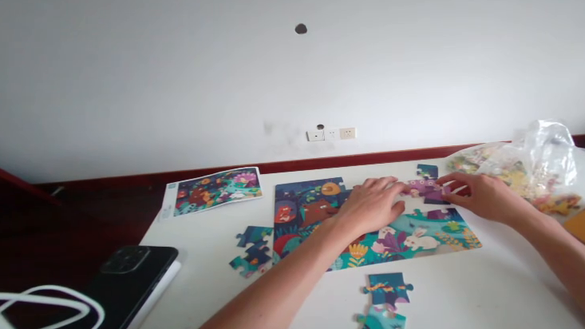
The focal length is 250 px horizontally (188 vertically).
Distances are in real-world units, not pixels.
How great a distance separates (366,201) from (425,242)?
0.399 ft

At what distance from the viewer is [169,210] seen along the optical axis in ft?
1.695

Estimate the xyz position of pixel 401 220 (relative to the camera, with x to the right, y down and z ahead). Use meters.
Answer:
(0.180, 0.123, 0.374)

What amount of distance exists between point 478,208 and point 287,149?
1.185 metres

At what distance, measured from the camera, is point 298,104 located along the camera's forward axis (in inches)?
52.55

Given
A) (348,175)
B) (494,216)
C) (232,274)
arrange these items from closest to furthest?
(494,216) < (232,274) < (348,175)

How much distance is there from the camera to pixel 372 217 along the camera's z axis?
0.334 m

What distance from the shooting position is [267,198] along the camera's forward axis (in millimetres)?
488

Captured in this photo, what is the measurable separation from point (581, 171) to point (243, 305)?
612mm

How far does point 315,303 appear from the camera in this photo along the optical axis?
0.994ft

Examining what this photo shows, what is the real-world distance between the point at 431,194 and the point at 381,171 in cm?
12.8

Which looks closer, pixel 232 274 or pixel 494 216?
pixel 494 216

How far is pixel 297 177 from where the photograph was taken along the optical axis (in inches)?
20.61

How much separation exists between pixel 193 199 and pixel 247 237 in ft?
0.570

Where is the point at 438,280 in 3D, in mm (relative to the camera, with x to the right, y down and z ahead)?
(191, 203, 281)

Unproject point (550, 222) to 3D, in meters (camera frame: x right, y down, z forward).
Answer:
(0.318, 0.095, 0.236)

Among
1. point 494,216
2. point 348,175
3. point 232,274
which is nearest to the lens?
point 494,216

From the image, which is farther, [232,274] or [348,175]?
[348,175]

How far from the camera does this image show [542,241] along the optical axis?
229mm

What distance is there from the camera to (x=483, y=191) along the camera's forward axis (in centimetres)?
30.2

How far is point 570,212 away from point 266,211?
522mm

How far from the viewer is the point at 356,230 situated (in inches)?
12.54
